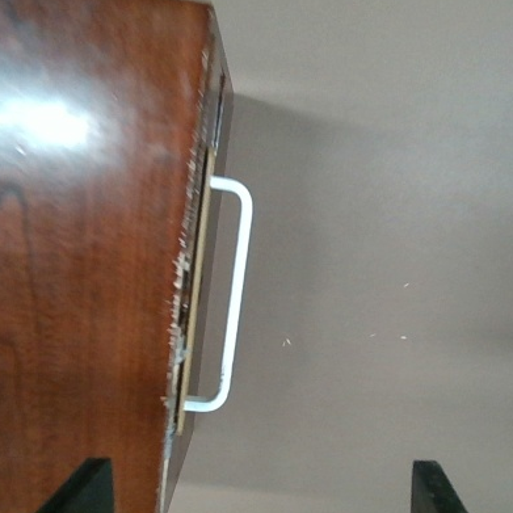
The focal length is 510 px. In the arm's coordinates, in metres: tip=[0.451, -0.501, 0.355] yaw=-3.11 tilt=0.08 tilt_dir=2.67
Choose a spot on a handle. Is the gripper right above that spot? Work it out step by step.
Handle: pixel (194, 404)
Spot straight below the gripper: (258, 312)
Offset right in the image ≈ -0.047 m
Offset up in the image ≈ -0.042 m
Image right, in the arm's axes = (cos(yaw), sin(yaw)) = (cos(-3.11), sin(-3.11)) = (-1.000, -0.032)
Image up, in the arm's axes = (-sin(yaw), cos(yaw)) = (0.032, -1.000)
Move = offset right × image right + offset up × image up = -0.047 × (-1.000, -0.032) + (-0.042) × (0.032, -1.000) = (0.046, 0.044) m
Goal = tip + move = (0.451, -0.501) + (0.046, 0.044) = (0.497, -0.457) m
Distance to move = √(0.046² + 0.044²) = 0.064 m
Lined up (within 0.02 m)? 0.064 ≥ 0.02, so no
